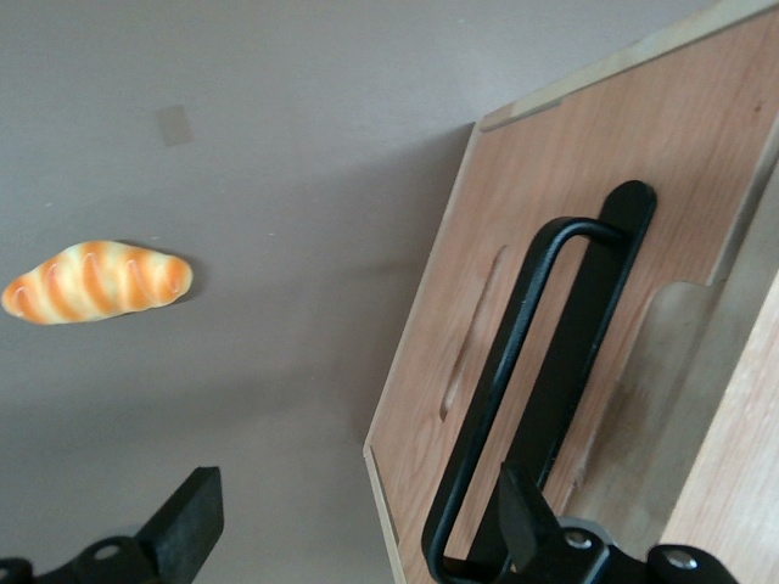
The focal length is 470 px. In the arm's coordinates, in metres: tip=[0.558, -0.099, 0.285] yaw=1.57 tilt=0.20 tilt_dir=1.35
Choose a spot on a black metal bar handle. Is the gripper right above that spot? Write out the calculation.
Black metal bar handle: pixel (615, 234)
Spot straight below the gripper: (320, 295)
Error right in the image ≈ 0.105 m
Error up in the image ≈ 0.070 m
Image right, in the arm's axes = (cos(yaw), sin(yaw)) = (cos(1.57), sin(1.57)) = (0.001, 1.000)
Image up, in the arm's axes = (-sin(yaw), cos(yaw)) = (-1.000, 0.001)
Move = error right * image right + error up * image up = 0.105 * (0.001, 1.000) + 0.070 * (-1.000, 0.001) = (-0.070, 0.105) m
New position = tip + move = (0.558, -0.099) + (-0.070, 0.105) = (0.488, 0.006) m
Distance to move = sqrt((-0.070)^2 + 0.105^2) = 0.126 m
Lined up (within 0.02 m)? 0.126 >= 0.02, so no
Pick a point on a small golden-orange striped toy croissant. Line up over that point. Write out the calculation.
Small golden-orange striped toy croissant: pixel (95, 280)
Spot straight below the gripper: (320, 295)
Error right in the image ≈ -0.172 m
Error up in the image ≈ 0.026 m
Image right, in the arm's axes = (cos(yaw), sin(yaw)) = (cos(1.57), sin(1.57)) = (0.001, 1.000)
Image up, in the arm's axes = (-sin(yaw), cos(yaw)) = (-1.000, 0.001)
Move = error right * image right + error up * image up = -0.172 * (0.001, 1.000) + 0.026 * (-1.000, 0.001) = (-0.026, -0.172) m
New position = tip + move = (0.558, -0.099) + (-0.026, -0.172) = (0.532, -0.271) m
Distance to move = sqrt((-0.026)^2 + (-0.172)^2) = 0.174 m
Lined up to begin with (within 0.02 m)? 0.174 >= 0.02, so no
